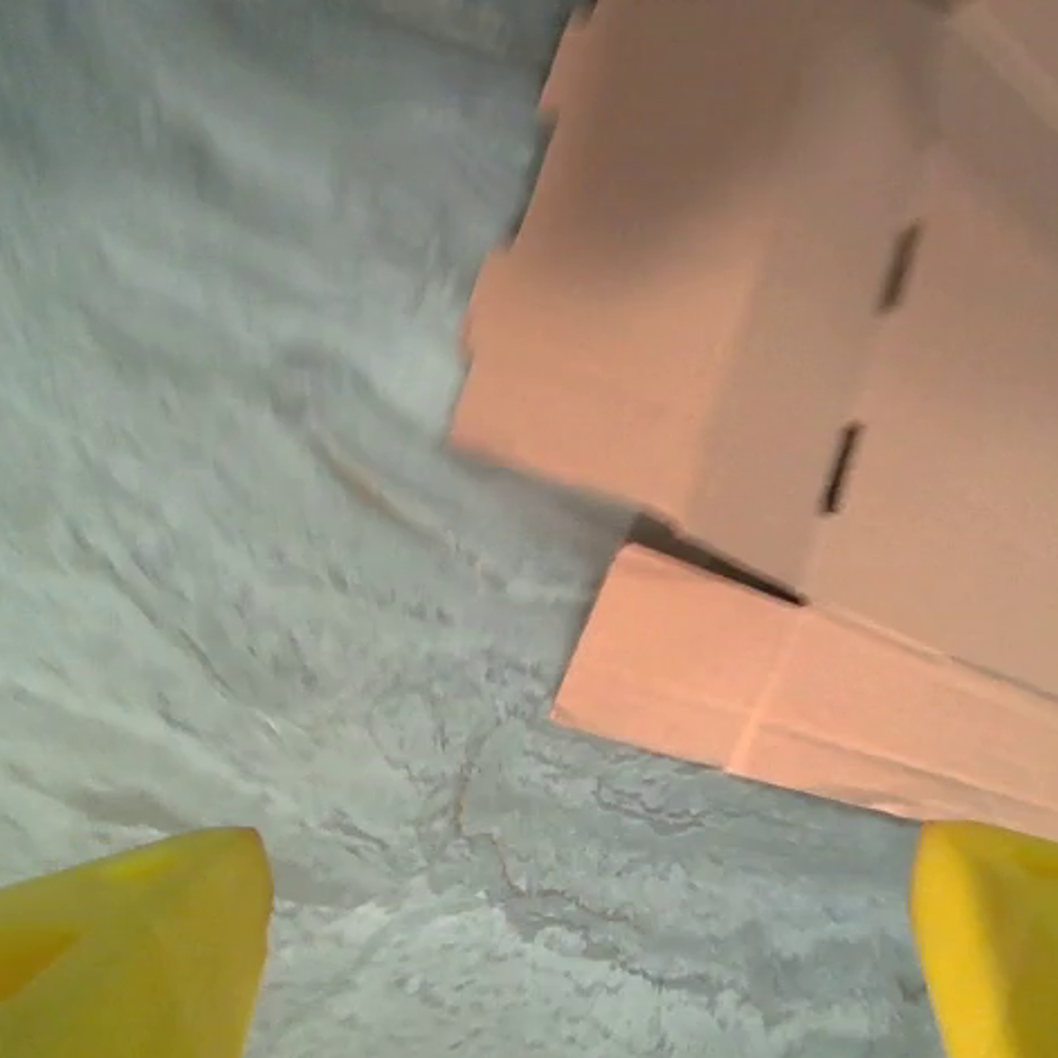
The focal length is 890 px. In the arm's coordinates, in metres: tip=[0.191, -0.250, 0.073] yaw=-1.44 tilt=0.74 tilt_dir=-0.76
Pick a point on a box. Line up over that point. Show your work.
Box: at (859, 293)
Going straight down, the gripper lands at: (375, 758)
Error right in the picture ≈ 0.094 m
Error up in the picture ≈ 0.083 m
Picture right, in the arm's axes = (cos(yaw), sin(yaw)) = (cos(-1.44), sin(-1.44)) = (0.130, -0.991)
Picture up, in the arm's axes = (-sin(yaw), cos(yaw)) = (0.991, 0.130)
Move = error right * picture right + error up * picture up = 0.094 * (0.130, -0.991) + 0.083 * (0.991, 0.130) = (0.094, -0.082) m
Target = tip + move = (0.191, -0.250) + (0.094, -0.082) = (0.285, -0.332) m
Length of the move = sqrt(0.094^2 + (-0.082)^2) = 0.125 m
Lined up before the move (within 0.02 m)? 0.125 >= 0.02, so no
